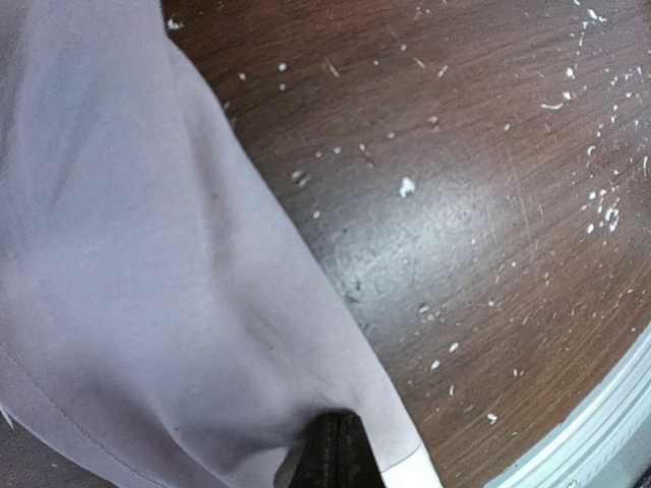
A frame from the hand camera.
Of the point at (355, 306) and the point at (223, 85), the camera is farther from the point at (355, 306).
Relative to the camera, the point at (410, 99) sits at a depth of 79 mm.
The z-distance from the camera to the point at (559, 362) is 125 mm.
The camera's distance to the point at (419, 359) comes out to 100 mm.
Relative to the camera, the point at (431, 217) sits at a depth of 89 mm.
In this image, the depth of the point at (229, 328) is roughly 81 mm.
